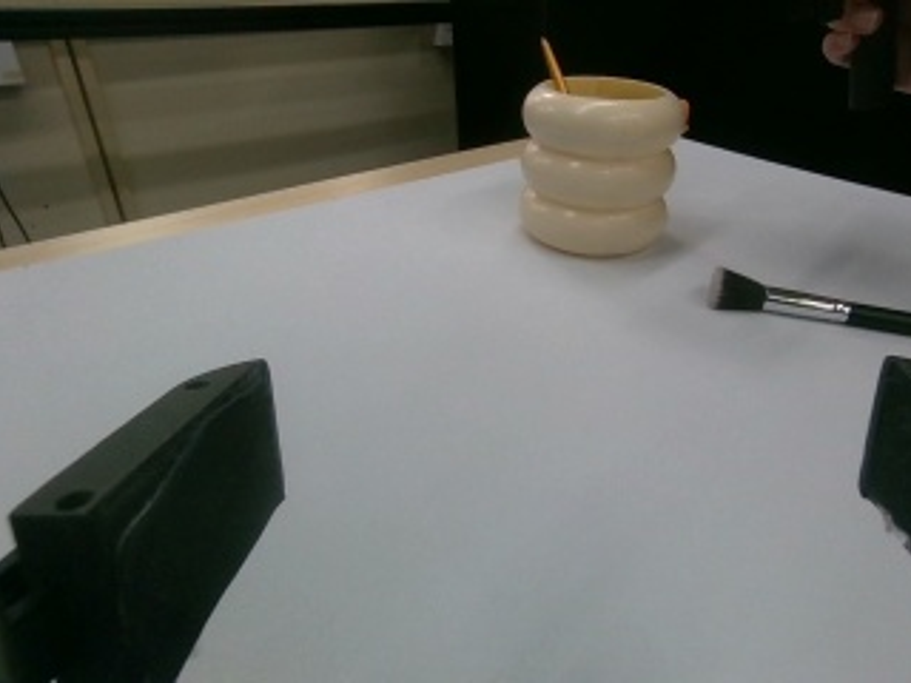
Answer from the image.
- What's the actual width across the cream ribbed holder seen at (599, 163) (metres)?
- 0.096 m.
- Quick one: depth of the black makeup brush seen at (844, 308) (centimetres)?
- 34.4 cm.
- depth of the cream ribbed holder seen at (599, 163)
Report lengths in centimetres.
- 37.5 cm.
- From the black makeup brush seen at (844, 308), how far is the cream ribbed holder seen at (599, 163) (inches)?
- 6.4 in.
